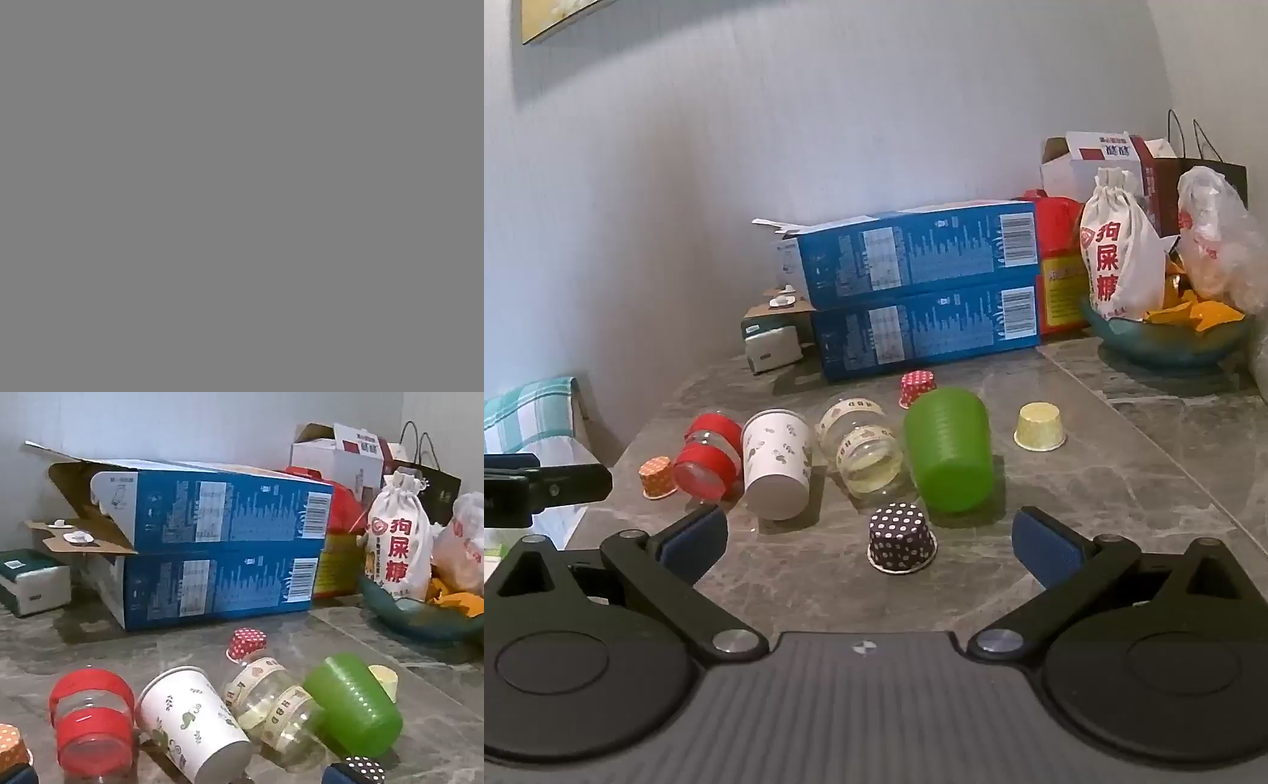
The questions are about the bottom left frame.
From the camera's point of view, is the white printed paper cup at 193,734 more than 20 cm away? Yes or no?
yes
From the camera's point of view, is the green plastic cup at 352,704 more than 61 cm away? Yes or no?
no
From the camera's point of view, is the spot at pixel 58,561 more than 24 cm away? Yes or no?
yes
